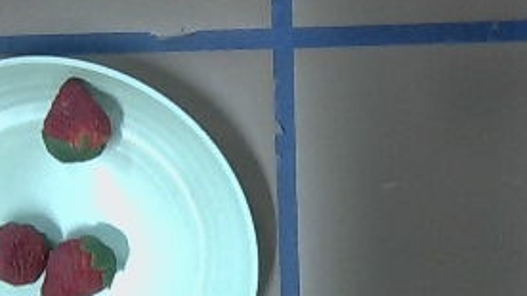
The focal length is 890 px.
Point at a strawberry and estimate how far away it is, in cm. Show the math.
Position in the image: (73, 126)
Endpoints: (55, 96), (92, 158)
Size in pixels = sqrt((92 - 55)**2 + (158 - 96)**2) = 72 px
Physical size ~ 3.2 cm
Depth = focal length * physical size / size in pixels = 890 * 3.2 / 72 = 39.6 cm
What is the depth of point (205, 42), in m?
0.42
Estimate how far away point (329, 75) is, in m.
0.43
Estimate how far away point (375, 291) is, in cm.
45.3
